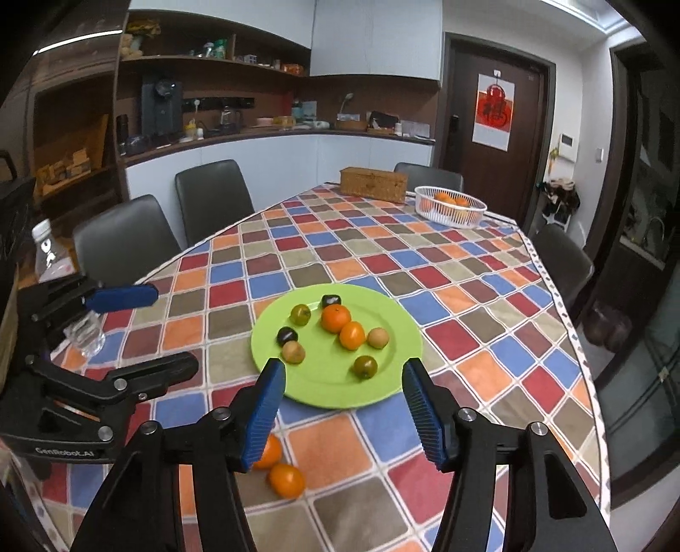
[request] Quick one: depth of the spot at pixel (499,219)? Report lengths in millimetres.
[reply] about 932 mm
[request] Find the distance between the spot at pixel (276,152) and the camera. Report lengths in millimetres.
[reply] about 1421 mm
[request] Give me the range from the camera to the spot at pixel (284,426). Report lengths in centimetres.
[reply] about 24.1 cm
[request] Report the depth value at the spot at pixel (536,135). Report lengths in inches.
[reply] about 58.8 in
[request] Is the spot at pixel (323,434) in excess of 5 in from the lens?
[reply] yep
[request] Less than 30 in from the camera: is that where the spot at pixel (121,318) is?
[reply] yep
